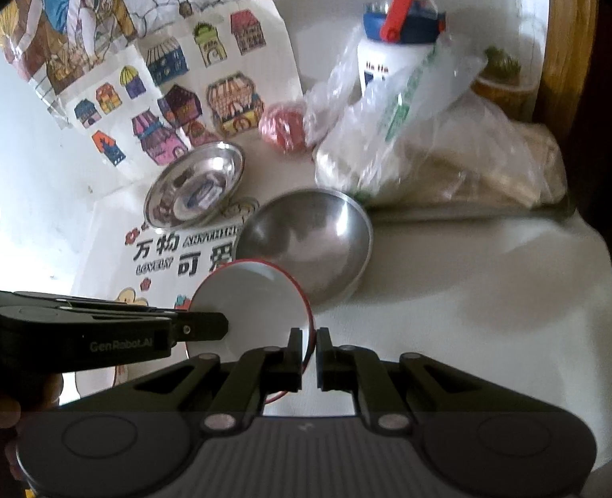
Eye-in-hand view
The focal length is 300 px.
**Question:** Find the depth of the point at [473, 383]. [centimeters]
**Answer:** The point at [473, 383] sits about 6.4 centimeters away.

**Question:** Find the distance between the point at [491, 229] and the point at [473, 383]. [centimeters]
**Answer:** About 24.8 centimeters.

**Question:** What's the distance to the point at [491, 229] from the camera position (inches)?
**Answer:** The point at [491, 229] sits about 10.2 inches away.

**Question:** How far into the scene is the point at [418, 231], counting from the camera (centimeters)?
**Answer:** I'd estimate 28.1 centimeters.

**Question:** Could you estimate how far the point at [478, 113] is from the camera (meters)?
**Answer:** About 0.235 meters from the camera.

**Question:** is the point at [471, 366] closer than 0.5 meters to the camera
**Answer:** Yes

